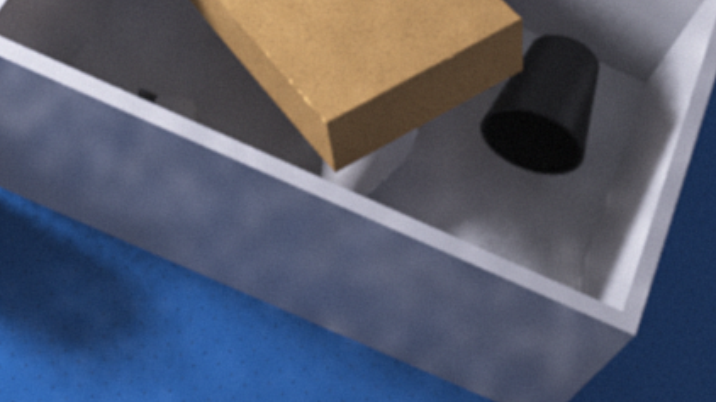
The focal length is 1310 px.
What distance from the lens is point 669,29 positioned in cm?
93.1

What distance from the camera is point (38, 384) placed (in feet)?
2.687

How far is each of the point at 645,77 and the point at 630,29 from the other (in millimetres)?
54

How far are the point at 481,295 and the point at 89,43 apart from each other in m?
0.353

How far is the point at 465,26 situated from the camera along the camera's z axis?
746mm

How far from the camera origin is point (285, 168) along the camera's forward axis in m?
0.719

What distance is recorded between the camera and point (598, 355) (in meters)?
0.748

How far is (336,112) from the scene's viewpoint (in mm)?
715

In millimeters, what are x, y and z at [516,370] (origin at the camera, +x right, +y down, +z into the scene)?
(99, 106, 808)

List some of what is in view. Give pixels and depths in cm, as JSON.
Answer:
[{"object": "cup", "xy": [550, 94], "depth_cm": 88.3}]

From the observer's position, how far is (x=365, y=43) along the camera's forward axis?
74.6 centimetres

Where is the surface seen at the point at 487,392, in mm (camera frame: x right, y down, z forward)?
(85, 126, 854)

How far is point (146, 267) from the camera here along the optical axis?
0.863 meters

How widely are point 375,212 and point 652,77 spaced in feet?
1.147
